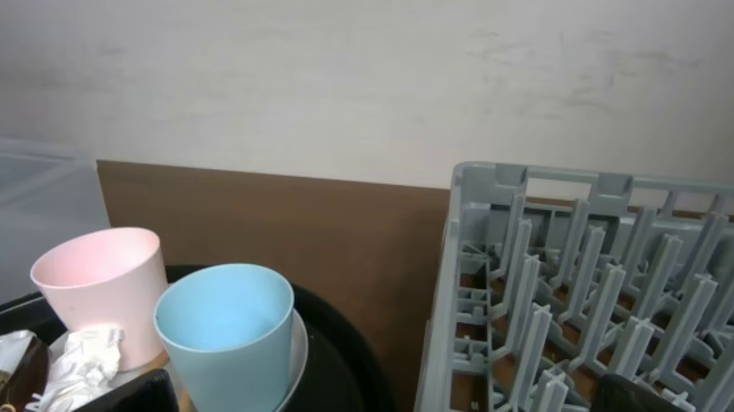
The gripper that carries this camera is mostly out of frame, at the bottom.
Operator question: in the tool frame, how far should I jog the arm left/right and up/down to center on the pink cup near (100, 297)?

left by 173 millimetres, then down by 73 millimetres

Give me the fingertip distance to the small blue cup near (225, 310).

208 millimetres

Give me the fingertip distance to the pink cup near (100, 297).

242 millimetres

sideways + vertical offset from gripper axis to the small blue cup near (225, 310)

left by 100 millimetres, then down by 88 millimetres

